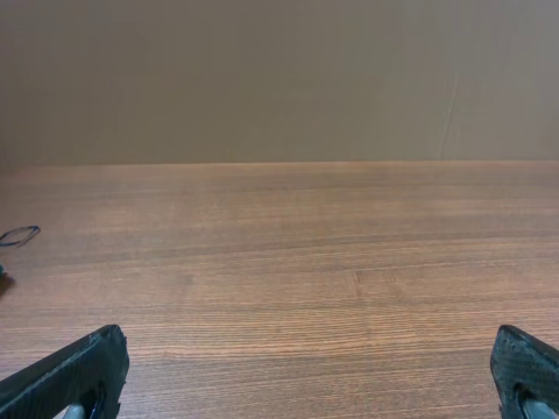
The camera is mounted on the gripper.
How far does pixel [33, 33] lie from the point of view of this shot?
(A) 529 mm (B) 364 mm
(A) 529 mm
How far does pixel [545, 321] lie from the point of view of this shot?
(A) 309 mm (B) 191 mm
(A) 309 mm
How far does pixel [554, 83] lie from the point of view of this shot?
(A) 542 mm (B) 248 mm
(A) 542 mm
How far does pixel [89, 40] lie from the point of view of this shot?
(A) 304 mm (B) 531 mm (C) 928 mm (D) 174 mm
(B) 531 mm
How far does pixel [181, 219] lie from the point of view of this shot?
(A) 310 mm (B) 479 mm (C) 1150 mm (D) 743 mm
(B) 479 mm
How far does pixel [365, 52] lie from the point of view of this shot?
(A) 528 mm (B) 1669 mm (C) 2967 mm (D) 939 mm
(A) 528 mm
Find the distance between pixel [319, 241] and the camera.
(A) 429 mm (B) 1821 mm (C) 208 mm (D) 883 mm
(A) 429 mm
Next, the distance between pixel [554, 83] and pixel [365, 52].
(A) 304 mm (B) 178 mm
(A) 304 mm
